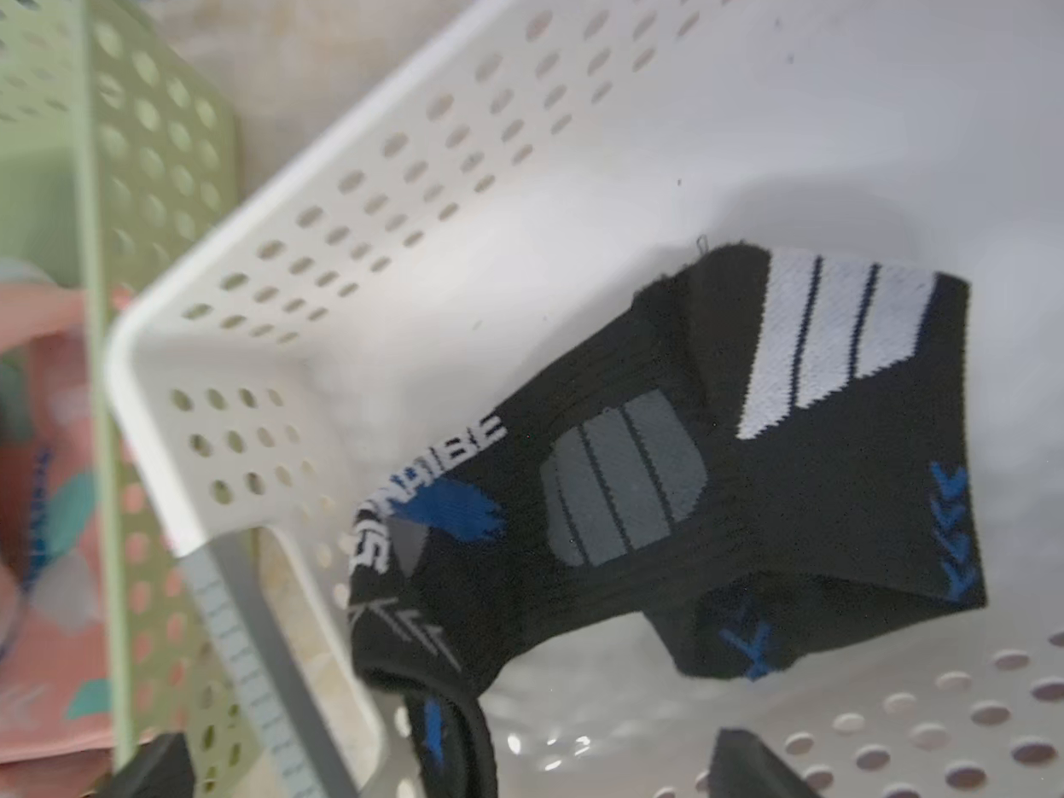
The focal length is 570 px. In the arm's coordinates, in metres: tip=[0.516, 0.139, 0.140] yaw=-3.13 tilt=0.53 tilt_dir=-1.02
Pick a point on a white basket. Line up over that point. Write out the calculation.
White basket: pixel (964, 73)
Where the gripper would land: (546, 573)
Error right in the picture ≈ 0.120 m
Error up in the picture ≈ 0.146 m
Picture right, in the arm's axes = (cos(yaw), sin(yaw)) = (cos(-3.13), sin(-3.13)) = (-1.000, -0.012)
Picture up, in the arm's axes = (-sin(yaw), cos(yaw)) = (0.012, -1.000)
Move = error right · picture right + error up · picture up = 0.120 · (-1.000, -0.012) + 0.146 · (0.012, -1.000) = (-0.118, -0.147) m
New position = tip + move = (0.516, 0.139) + (-0.118, -0.147) = (0.398, -0.008) m
Distance to move = √((-0.118)² + (-0.147)²) = 0.189 m
Already lined up (within 0.02 m)? 0.189 ≥ 0.02, so no
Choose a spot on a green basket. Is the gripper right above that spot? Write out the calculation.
Green basket: pixel (49, 148)
Where the gripper would land: (546, 573)
Error right in the picture ≈ -0.232 m
Error up in the picture ≈ 0.164 m
Picture right, in the arm's axes = (cos(yaw), sin(yaw)) = (cos(-3.13), sin(-3.13)) = (-1.000, -0.012)
Picture up, in the arm's axes = (-sin(yaw), cos(yaw)) = (0.012, -1.000)
Move = error right · picture right + error up · picture up = -0.232 · (-1.000, -0.012) + 0.164 · (0.012, -1.000) = (0.234, -0.161) m
New position = tip + move = (0.516, 0.139) + (0.234, -0.161) = (0.750, -0.022) m
Distance to move = √(0.234² + (-0.161)²) = 0.284 m
Lined up (within 0.02 m)? 0.284 ≥ 0.02, so no
